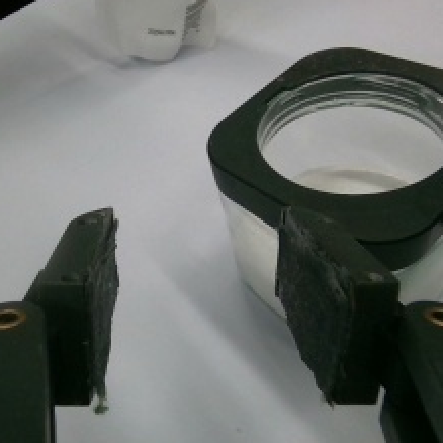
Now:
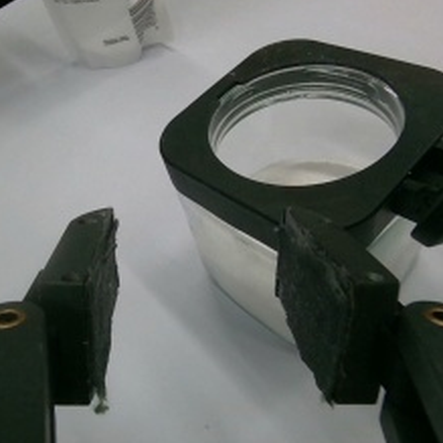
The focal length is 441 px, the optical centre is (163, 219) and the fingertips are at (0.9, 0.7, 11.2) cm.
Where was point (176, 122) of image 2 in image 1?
[225, 124]
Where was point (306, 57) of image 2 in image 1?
[356, 65]
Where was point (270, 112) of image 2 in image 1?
[315, 118]
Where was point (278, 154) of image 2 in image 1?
[318, 160]
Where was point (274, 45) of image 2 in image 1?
[324, 51]
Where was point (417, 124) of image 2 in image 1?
out of view
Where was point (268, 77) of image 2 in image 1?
[317, 84]
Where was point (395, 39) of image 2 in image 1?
out of view
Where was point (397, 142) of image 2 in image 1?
out of view
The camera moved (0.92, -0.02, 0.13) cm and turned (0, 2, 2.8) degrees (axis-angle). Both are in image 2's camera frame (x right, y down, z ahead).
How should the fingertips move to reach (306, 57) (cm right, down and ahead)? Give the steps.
Same point in image 1: (356, 65)
Lens distortion: small
Without the rotation = (356, 65) rotated by (0, -2, -2.8) degrees = (330, 58)
Disparity in x = 330 - 306 = 24 px
Pixels from centre = 330 - 163 = 167 px
Depth = (focal length · move right - pixels from centre · move ahead) / disparity = (441 · 0.92 - 167 · 0.13) / 24 = (405.72 - 21.71) / 24 = 384.01 / 24 = 16.0 cm
Right of the camera = (x - centre x) · depth / focal length = (306 - 163) · 16.0 / 441 = 5.2 cm
Down from the camera = (y - centre y) · depth / focal length = (57 - 219) · 16.0 / 441 = -5.9 cm
From the fingertips = (right, down, depth) - fingertips = (5.2, -5.9, 16.0) - (0.9, 0.7, 11.2) = (4.3, -6.6, 4.8) cm
Would the fingertips close on that exact spot? no
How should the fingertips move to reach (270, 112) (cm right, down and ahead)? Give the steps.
Same point in image 1: (315, 118)
Lens distortion: small
Without the rotation = (315, 118) rotated by (0, -2, -2.8) degrees = (293, 112)
Disparity in x = 293 - 270 = 23 px
Pixels from centre = 293 - 163 = 130 px
Depth = (focal length · move right - pixels from centre · move ahead) / disparity = (441 · 0.92 - 130 · 0.13) / 23 = (405.72 - 16.9) / 23 = 388.82 / 23 = 16.9 cm
Right of the camera = (x - centre x) · depth / focal length = (270 - 163) · 16.9 / 441 = 4.1 cm
Down from the camera = (y - centre y) · depth / focal length = (112 - 219) · 16.9 / 441 = -4.1 cm
From the fingertips = (right, down, depth) - fingertips = (4.1, -4.1, 16.9) - (0.9, 0.7, 11.2) = (3.2, -4.8, 5.7) cm
Would the fingertips close on that exact spot? no
